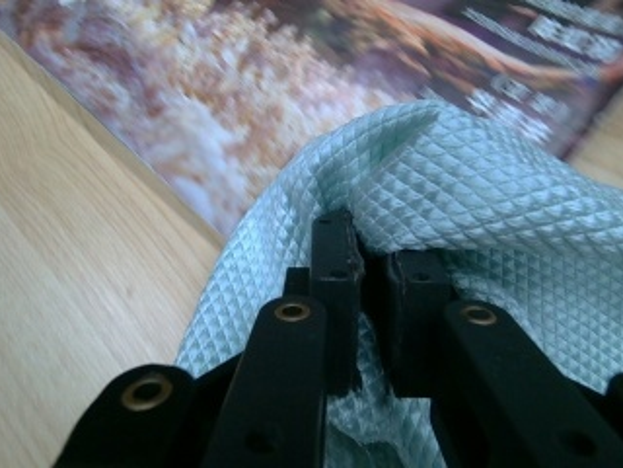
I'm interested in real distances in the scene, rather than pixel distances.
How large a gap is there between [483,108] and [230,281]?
9.2 centimetres

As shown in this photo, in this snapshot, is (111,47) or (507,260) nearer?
(507,260)

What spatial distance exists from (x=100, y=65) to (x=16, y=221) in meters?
0.060

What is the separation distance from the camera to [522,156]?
0.294 feet

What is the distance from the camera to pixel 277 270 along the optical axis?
0.319 feet

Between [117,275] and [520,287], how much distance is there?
0.109 metres

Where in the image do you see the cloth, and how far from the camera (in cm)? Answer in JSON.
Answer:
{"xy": [538, 213], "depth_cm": 8.3}

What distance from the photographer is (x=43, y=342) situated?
121 millimetres

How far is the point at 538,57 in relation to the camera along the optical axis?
0.130 meters

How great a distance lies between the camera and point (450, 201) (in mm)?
88

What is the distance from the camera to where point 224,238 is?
0.127m

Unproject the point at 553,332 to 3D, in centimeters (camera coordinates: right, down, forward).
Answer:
(5.7, 2.3, 9.6)

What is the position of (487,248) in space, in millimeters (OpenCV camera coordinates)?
(37, 3, 88)

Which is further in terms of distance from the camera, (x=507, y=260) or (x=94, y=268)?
(x=94, y=268)

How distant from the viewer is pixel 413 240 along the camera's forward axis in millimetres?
91

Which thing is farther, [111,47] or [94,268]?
[111,47]

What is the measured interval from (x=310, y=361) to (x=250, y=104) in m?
0.104

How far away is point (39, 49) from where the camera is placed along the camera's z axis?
15.2cm
